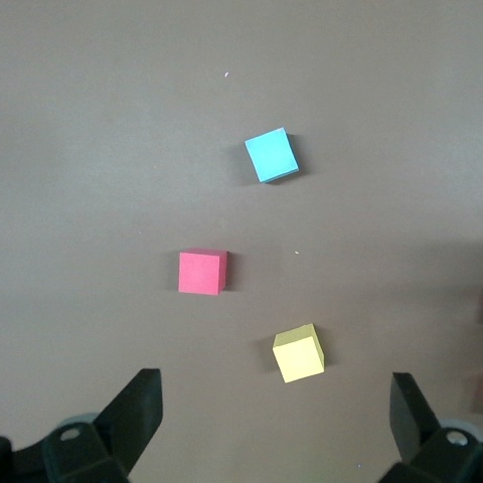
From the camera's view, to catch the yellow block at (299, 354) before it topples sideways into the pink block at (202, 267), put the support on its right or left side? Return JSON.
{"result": "left"}
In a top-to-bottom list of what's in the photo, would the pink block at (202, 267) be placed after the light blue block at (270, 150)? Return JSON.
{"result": "yes"}
